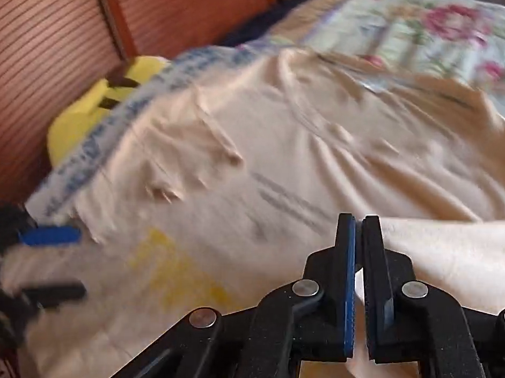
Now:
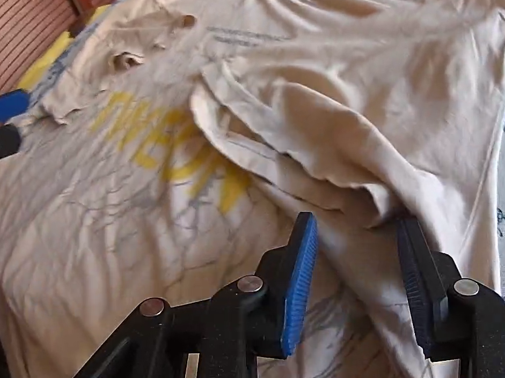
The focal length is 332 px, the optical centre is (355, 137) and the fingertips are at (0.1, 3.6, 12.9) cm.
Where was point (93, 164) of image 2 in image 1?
[137, 312]
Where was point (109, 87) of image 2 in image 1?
[148, 216]
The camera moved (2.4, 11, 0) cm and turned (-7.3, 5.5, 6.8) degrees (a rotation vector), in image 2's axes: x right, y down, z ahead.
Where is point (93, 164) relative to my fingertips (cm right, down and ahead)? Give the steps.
Match in image 1: (137, 312)
Lens distortion: too large to triangulate
Depth ≈ 18.5 cm
Right of the camera ≈ -19.1 cm
Down from the camera ≈ 1.9 cm
Offset = (right, down, depth) − fingertips = (-19.1, 1.9, 18.5) − (0.1, 3.6, 12.9) = (-19.2, -1.7, 5.6) cm
Would closing now pinch that exact spot? no
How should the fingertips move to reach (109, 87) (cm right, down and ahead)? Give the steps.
Match in image 1: (148, 216)
Lens distortion: too large to triangulate
Depth ≈ 24.1 cm
Right of the camera ≈ -22.7 cm
Down from the camera ≈ -4.7 cm
Offset = (right, down, depth) − fingertips = (-22.7, -4.7, 24.1) − (0.1, 3.6, 12.9) = (-22.8, -8.3, 11.2) cm
Would closing now pinch that exact spot? no
